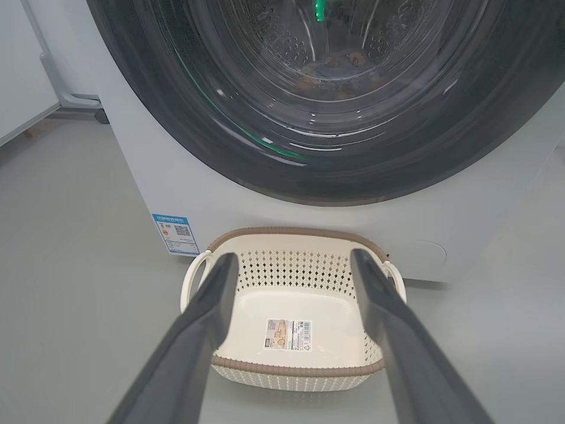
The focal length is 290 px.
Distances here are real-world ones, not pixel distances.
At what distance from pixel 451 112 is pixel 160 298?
49.6cm

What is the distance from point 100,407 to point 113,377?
0.039m

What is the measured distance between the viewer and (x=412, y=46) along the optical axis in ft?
0.970

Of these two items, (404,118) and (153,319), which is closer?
(404,118)

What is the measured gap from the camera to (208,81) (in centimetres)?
31.7

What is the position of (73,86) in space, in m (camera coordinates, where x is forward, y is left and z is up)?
(0.989, 0.709, 0.426)

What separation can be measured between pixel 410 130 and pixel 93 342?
525 mm

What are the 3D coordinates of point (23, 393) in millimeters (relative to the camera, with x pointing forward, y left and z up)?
(362, 346, -242)

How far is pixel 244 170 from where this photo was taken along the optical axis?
36.0 centimetres

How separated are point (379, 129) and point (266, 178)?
0.144 m

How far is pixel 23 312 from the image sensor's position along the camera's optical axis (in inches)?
17.25

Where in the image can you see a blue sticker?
(176, 233)

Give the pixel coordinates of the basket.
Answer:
(295, 268)

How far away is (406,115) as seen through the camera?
1.018 feet

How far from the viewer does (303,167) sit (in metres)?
0.350

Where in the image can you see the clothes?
(339,62)

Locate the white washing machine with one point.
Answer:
[148, 177]

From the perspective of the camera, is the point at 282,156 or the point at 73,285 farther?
the point at 73,285

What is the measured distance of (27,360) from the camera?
392 millimetres

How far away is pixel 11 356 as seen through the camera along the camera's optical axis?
391mm

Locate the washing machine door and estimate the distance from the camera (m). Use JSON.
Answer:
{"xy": [324, 164], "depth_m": 0.344}
